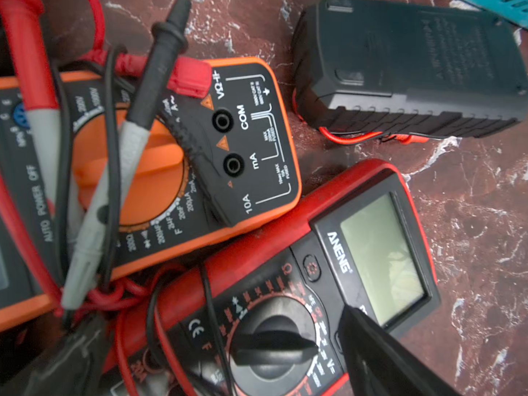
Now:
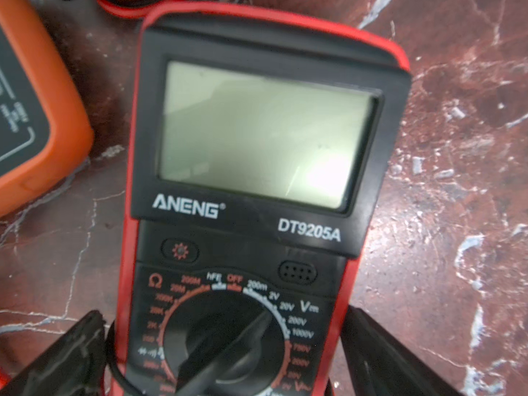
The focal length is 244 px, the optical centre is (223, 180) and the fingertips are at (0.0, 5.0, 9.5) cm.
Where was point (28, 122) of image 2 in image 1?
[289, 180]
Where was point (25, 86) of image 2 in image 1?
[290, 156]
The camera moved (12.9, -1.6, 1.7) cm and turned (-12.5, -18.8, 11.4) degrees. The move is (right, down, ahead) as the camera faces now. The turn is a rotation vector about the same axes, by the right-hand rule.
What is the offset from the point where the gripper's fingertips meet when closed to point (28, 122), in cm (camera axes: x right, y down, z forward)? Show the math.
Match in image 1: (289, 180)
Lens distortion: small
Corrected for the turn = (289, 180) rotated by (12.5, 18.8, -11.4) degrees = (383, 96)
Shift in x = 383 - 28 = 355 px
Pixels from centre = 383 - 223 = 160 px
Depth = (focal length · move right - pixels from centre · move ahead) / shift = (244 · 12.9 - 160 · 1.7) / 355 = (3147.6 - 272) / 355 = 2875.6 / 355 = 8.1 cm
Right of the camera = (x - centre x) · depth / focal length = (28 - 223) · 8.1 / 244 = -6.5 cm
Down from the camera = (y - centre y) · depth / focal length = (122 - 180) · 8.1 / 244 = -1.9 cm
Offset = (right, down, depth) - fingertips = (-6.5, -1.9, 8.1) - (0.0, 5.0, 9.5) = (-6.5, -6.9, -1.4) cm
Between the fingers? no
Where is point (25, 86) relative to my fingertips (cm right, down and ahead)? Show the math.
Match in image 1: (290, 156)
Lens distortion: small
Corrected for the turn = (290, 156) rotated by (12.5, 18.8, -11.4) degrees = (382, 66)
Shift in x = 382 - 25 = 357 px
Pixels from centre = 382 - 223 = 159 px
Depth = (focal length · move right - pixels from centre · move ahead) / shift = (244 · 12.9 - 159 · 1.7) / 357 = (3147.6 - 270.3) / 357 = 2877.3 / 357 = 8.1 cm
Right of the camera ≈ -6.6 cm
Down from the camera ≈ -2.9 cm
Offset = (right, down, depth) - fingertips = (-6.6, -2.9, 8.1) - (0.0, 5.0, 9.5) = (-6.6, -7.9, -1.4) cm
Between the fingers? no
